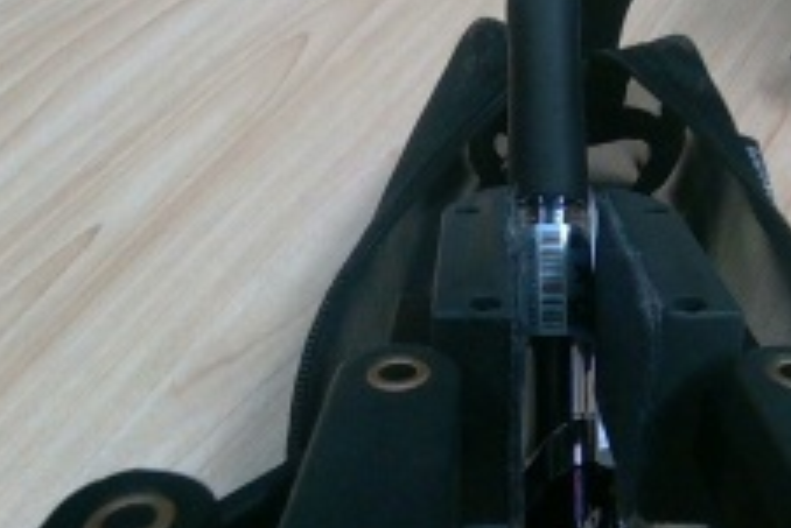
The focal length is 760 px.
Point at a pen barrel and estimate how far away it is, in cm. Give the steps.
Position in the image: (547, 103)
Endpoints: (509, 83), (579, 83)
Size in pixels = 579 - 509 = 70 px
Actual size ≈ 1.1 cm
Distance from the camera = focal length × actual size / size in pixels = 760 × 1.1 / 70 = 11.9 cm
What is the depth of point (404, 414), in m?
0.07
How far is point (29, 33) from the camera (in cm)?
27.4
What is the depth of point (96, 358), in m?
0.21
